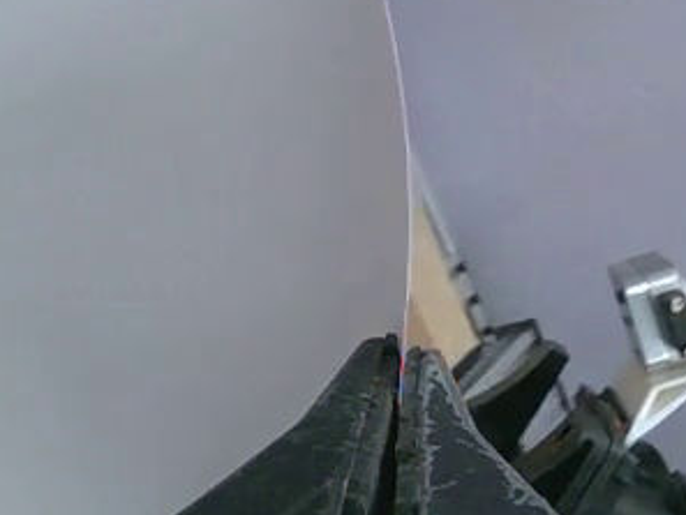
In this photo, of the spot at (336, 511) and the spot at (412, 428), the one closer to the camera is the spot at (336, 511).
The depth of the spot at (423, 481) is 93mm.
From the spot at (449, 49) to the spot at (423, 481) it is 724mm.
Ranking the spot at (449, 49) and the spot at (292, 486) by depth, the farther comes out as the spot at (449, 49).
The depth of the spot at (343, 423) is 109mm.
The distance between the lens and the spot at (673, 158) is 712mm.
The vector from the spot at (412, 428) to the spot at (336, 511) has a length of 23mm.
